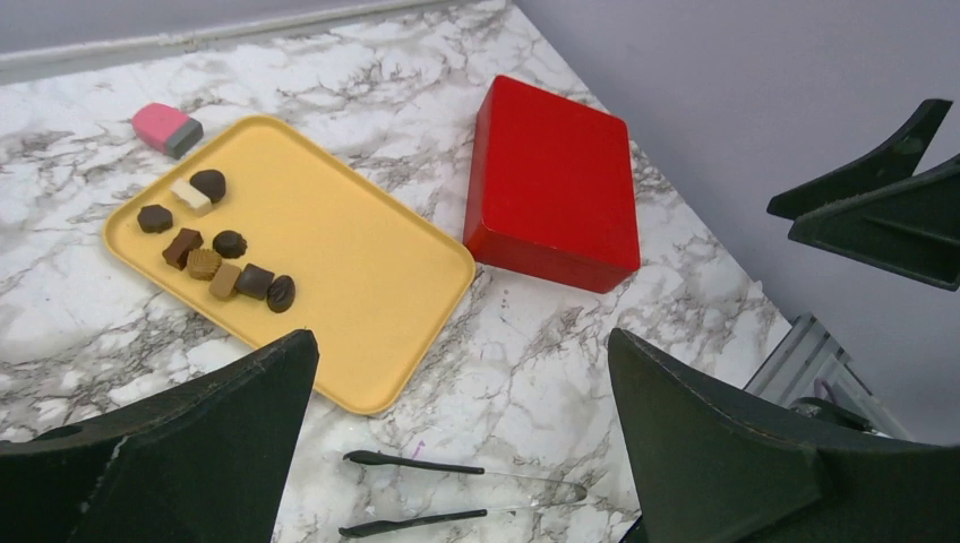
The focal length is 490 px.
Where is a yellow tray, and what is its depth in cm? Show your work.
Pixel: (382, 270)
Edge pixels: (172, 170), (429, 343)
Size in pixels = sqrt((429 - 172)^2 + (343 - 170)^2) = 310 px
Physical size ≈ 30.6 cm
Depth = focal length * physical size / size in pixels = 490 * 30.6 / 310 = 48.4 cm
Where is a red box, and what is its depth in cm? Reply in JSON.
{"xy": [551, 206], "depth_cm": 56.0}
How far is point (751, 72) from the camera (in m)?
0.653
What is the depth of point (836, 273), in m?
0.687
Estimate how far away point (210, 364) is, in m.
0.424
